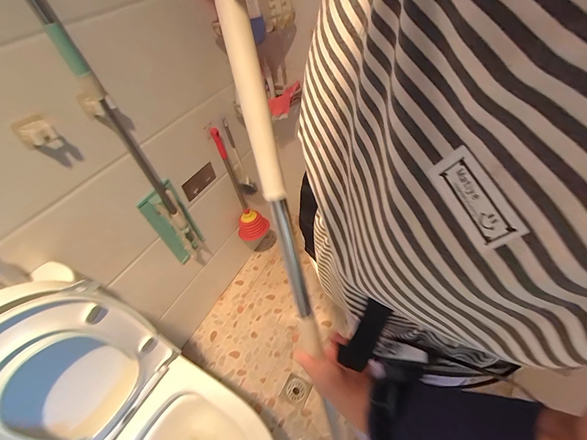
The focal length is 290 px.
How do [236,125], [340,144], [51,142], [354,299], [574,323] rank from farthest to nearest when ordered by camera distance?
[236,125] > [51,142] > [354,299] > [340,144] > [574,323]

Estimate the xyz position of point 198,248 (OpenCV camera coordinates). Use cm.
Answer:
(-38.7, 11.8, 116.9)

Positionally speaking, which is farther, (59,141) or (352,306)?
(59,141)

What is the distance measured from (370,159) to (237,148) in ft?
3.57

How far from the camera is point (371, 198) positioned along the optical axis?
7.83 inches

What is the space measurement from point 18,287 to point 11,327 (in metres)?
0.07

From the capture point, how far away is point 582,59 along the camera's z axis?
95 mm

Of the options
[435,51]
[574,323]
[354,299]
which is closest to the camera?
[574,323]

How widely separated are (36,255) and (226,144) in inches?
26.89

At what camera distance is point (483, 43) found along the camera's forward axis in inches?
4.79

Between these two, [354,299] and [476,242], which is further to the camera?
[354,299]

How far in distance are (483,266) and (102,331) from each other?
74.4cm

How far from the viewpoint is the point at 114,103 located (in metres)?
0.69

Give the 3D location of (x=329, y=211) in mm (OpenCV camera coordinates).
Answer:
(33, -7, 263)

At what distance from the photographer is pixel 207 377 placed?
2.835 ft

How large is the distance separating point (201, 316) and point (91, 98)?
1.01m

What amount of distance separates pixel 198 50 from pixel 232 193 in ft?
1.86

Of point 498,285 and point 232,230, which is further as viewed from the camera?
point 232,230

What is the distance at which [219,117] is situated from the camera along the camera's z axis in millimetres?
1077

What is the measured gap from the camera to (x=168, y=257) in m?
1.06

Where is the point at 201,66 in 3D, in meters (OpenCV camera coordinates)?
(-0.318, -0.528, 0.986)

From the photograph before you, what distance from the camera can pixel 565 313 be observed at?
12.4cm

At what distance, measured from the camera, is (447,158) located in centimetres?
14.8
